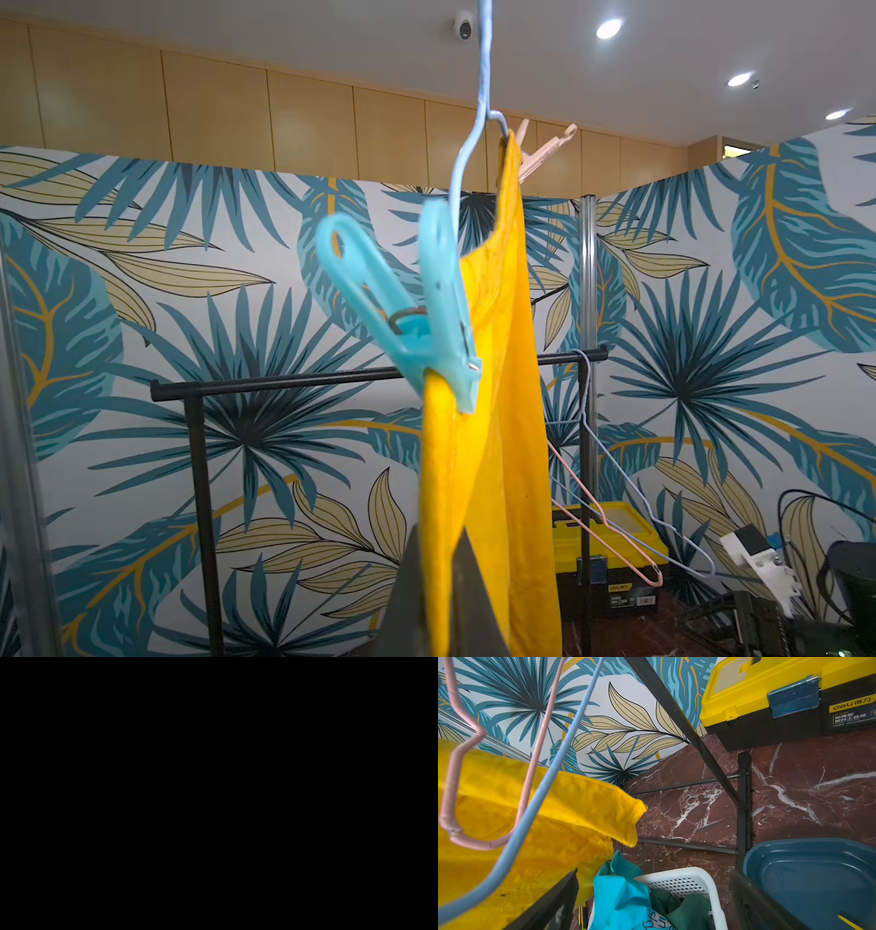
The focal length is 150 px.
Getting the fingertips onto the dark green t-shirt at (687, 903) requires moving 6.4cm to the right, 22.2cm down and 11.2cm forward.
